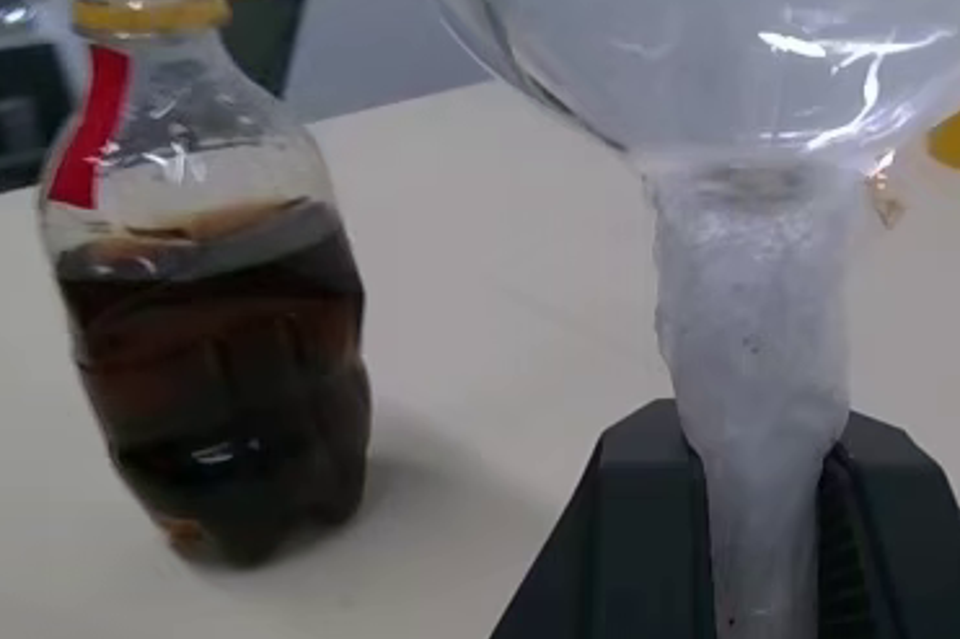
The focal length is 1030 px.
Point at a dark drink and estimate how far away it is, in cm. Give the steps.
Pixel: (213, 391)
Edges: (58, 287), (337, 209)
Size in the image = √((337 − 58)² + (287 − 209)²) = 290 px
Real size ≈ 6.9 cm
Distance from the camera = focal length × real size / size in the image = 1030 × 6.9 / 290 = 24.5 cm
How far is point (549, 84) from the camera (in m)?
0.104
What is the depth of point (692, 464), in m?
0.078
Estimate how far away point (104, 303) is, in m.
0.245
